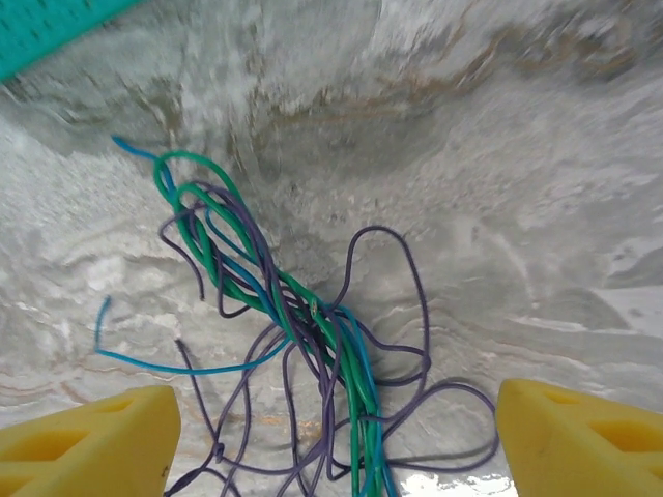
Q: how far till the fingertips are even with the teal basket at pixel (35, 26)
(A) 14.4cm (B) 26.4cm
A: (A)
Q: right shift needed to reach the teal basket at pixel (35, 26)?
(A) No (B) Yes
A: (A)
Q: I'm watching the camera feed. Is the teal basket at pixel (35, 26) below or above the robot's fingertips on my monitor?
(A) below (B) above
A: (B)
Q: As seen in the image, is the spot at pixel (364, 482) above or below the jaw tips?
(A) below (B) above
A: (A)
